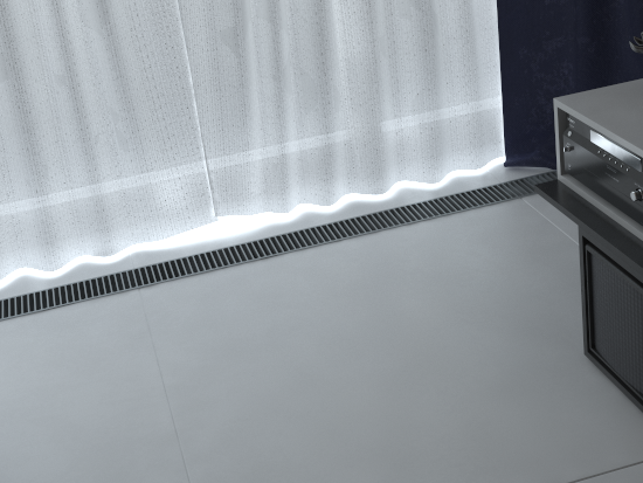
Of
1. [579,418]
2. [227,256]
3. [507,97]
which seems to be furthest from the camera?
[507,97]

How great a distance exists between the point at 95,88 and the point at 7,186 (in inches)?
14.1

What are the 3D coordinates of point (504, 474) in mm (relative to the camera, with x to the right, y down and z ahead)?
(323, 407, 1967)

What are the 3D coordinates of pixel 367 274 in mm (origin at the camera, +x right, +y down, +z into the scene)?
(114, 78, 2648)

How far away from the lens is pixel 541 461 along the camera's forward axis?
1987 mm

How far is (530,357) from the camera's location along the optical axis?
2269 mm

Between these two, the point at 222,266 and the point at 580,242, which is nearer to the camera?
the point at 580,242

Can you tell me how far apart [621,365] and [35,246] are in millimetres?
1535

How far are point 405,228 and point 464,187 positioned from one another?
289mm

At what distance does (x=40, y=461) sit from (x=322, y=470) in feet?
1.88

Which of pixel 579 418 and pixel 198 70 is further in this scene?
pixel 198 70

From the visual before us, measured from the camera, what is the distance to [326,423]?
214 centimetres

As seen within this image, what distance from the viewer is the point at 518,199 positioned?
9.59ft

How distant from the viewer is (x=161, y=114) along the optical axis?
2760 mm

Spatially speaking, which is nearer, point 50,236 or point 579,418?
point 579,418

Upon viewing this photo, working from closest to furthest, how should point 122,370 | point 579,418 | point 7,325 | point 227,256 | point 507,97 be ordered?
point 579,418
point 122,370
point 7,325
point 227,256
point 507,97

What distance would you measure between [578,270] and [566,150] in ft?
1.49

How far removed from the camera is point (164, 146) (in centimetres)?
280

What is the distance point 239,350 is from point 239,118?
2.28ft

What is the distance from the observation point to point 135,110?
2696mm

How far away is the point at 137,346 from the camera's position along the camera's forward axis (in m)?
2.46

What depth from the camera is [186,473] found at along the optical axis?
2.06 m

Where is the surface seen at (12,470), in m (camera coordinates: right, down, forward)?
(-0.62, 0.45, 2.11)
